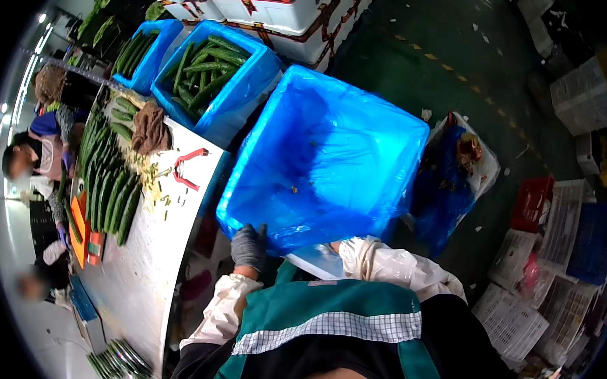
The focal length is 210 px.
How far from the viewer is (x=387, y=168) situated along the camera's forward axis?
59.6 cm

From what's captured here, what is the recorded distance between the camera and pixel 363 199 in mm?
597

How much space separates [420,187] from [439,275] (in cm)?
74.2

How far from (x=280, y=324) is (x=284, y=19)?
0.922 m

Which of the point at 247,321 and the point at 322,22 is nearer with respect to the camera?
the point at 247,321

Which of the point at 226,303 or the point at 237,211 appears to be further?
the point at 237,211

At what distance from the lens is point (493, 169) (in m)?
0.738

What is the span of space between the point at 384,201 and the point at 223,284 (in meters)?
0.383

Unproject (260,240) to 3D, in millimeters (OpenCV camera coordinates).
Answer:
(-92, 110, 445)

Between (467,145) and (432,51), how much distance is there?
0.836 meters

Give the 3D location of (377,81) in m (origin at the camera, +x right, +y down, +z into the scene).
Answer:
(0.436, -0.649, 1.114)

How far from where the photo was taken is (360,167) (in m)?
0.622

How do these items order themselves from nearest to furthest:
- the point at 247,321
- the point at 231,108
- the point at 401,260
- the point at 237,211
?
the point at 247,321, the point at 401,260, the point at 237,211, the point at 231,108

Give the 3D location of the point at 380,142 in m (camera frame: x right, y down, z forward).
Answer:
(0.231, -0.141, 0.603)

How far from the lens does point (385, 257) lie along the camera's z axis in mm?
345

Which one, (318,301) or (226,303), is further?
(226,303)

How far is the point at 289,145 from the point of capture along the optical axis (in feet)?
2.125

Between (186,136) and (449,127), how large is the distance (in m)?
1.074

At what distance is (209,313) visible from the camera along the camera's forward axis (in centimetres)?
34.1

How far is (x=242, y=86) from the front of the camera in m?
0.581

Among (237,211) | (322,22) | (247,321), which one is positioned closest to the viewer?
(247,321)

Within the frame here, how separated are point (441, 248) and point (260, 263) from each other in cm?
85.7

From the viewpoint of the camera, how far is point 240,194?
538mm
